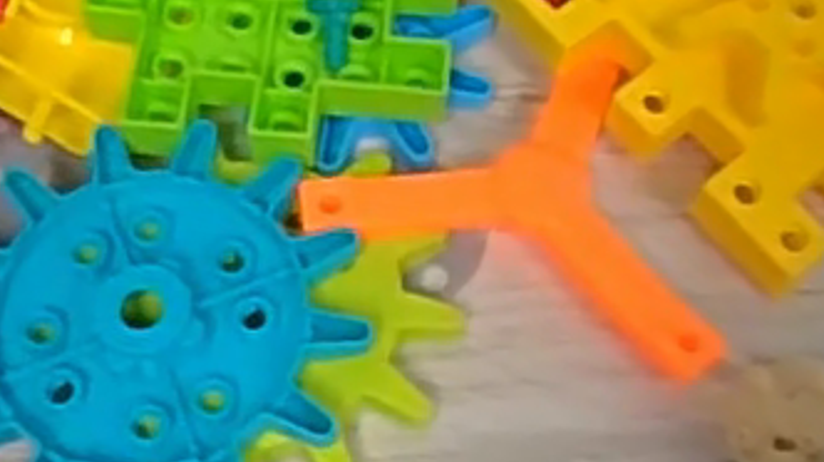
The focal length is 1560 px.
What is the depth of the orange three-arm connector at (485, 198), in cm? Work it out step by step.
Endpoints: (300, 228), (624, 71)
Actual span ≈ 6.8 cm
Span in the image = sqrt((624 - 300)^2 + (228 - 71)^2) = 360 px
Depth = focal length * actual span / span in the image = 1560 * 6.8 / 360 = 29.5 cm
